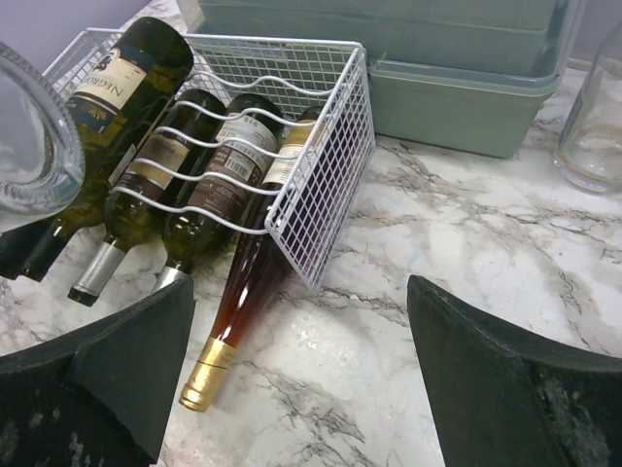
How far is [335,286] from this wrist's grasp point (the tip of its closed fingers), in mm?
253

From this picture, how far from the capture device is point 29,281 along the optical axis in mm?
496

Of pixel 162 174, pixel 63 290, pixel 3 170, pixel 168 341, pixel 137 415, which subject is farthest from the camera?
pixel 63 290

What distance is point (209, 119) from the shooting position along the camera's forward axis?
0.449 m

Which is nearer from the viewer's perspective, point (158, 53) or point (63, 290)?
point (158, 53)

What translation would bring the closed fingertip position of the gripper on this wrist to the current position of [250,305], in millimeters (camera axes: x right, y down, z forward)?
(-53, 44, 206)

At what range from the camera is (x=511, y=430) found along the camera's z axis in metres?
0.069

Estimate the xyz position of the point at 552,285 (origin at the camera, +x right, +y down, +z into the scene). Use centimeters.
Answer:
(22.2, 4.6, 35.1)

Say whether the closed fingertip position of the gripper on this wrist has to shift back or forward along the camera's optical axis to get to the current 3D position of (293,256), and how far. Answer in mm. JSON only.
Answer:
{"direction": "forward", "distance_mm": 175}

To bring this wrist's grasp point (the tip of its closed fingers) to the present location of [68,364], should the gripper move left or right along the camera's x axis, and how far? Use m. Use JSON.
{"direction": "left", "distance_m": 0.043}

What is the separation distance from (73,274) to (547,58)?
570 mm

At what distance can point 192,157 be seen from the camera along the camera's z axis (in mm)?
459

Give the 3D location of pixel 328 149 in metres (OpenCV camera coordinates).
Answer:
(0.012, -0.076, 0.334)

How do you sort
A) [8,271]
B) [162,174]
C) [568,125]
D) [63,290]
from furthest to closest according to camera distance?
[63,290]
[162,174]
[568,125]
[8,271]

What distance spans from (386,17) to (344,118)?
102 millimetres

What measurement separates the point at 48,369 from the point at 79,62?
0.536 meters

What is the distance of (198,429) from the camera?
1.178ft

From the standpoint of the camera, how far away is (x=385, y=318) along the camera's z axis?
1.217 feet

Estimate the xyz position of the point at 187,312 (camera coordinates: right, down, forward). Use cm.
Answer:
(-4.7, 2.8, 14.0)

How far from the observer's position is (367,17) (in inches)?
14.13

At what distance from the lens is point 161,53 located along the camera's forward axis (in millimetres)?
389

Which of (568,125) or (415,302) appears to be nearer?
(415,302)

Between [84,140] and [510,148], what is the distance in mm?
425

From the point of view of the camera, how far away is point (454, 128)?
0.410 metres

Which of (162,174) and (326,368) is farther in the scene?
(162,174)

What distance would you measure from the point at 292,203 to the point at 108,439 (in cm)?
22.5

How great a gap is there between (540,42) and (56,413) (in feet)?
1.274
